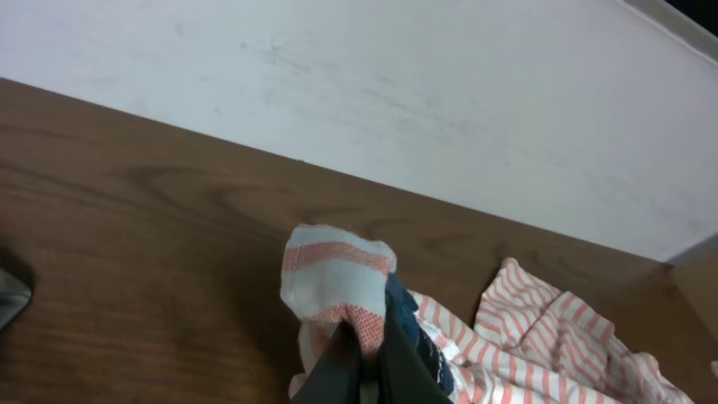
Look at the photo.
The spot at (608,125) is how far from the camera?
The camera is 546 mm from the spot at (608,125).
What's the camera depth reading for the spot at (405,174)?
The camera is 586 mm from the spot at (405,174).
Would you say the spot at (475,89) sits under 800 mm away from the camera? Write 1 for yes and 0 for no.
1
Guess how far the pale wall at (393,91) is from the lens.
Estimated at 475 mm.
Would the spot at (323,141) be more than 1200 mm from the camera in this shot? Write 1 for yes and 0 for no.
0
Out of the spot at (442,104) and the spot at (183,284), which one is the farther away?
It's the spot at (442,104).
